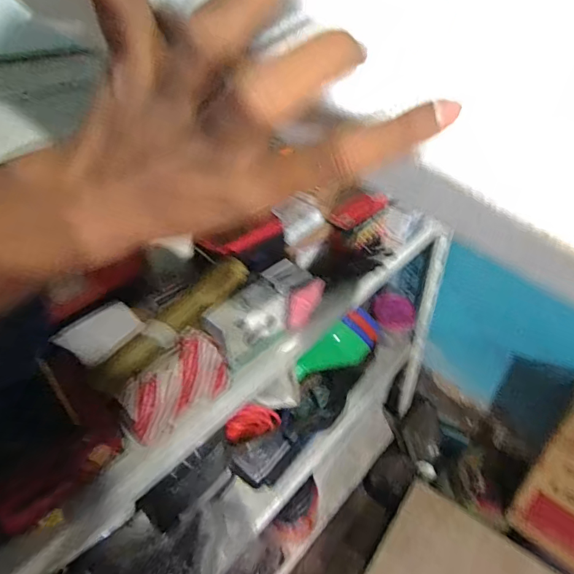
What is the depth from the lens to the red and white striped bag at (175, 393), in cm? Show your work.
Edges: (127, 427), (221, 351)
True span across the line of sight ≈ 17.1 cm
Apparent span = √((221 − 127)² + (427 − 351)²) = 121 px
Focal length ≈ 430 px
Depth = focal length × true span / apparent span = 430 × 17.1 / 121 = 60.8 cm
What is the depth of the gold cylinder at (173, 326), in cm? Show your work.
Edges: (99, 388), (241, 263)
True span across the line of sight ≈ 27.4 cm
Apparent span = √((241 − 99)² + (388 − 263)²) = 189 px
Depth = focal length × true span / apparent span = 430 × 27.4 / 189 = 62.3 cm
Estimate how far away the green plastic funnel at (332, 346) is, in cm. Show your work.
Edges: (298, 380), (369, 313)
True span across the line of sight ≈ 26.7 cm
Apparent span = √((369 − 298)² + (380 − 313)²) = 98 px
Depth = focal length × true span / apparent span = 430 × 26.7 / 98 = 117.2 cm
